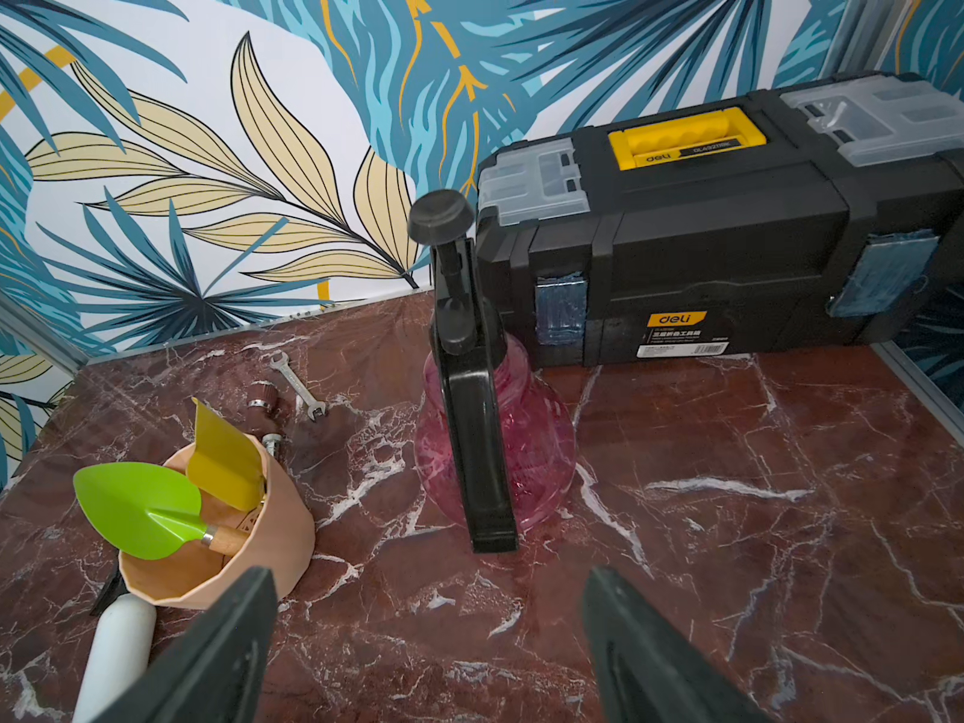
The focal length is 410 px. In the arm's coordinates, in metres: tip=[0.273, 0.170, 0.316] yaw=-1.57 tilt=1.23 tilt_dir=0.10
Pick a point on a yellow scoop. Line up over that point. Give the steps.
Yellow scoop: pixel (226, 473)
Going straight down, the gripper lands at: (532, 710)
Error right in the picture ≈ -0.188 m
Error up in the picture ≈ 0.115 m
Picture right, in the arm's axes = (cos(yaw), sin(yaw)) = (cos(-1.57), sin(-1.57)) = (0.001, -1.000)
Picture up, in the arm's axes = (-sin(yaw), cos(yaw)) = (1.000, 0.001)
Move = error right × picture right + error up × picture up = -0.188 × (0.001, -1.000) + 0.115 × (1.000, 0.001) = (0.115, 0.188) m
New position = tip + move = (0.273, 0.170) + (0.115, 0.188) = (0.388, 0.358) m
Length of the move = √(0.115² + 0.188²) = 0.220 m
Lined up before moving (within 0.02 m)? 0.220 ≥ 0.02, so no
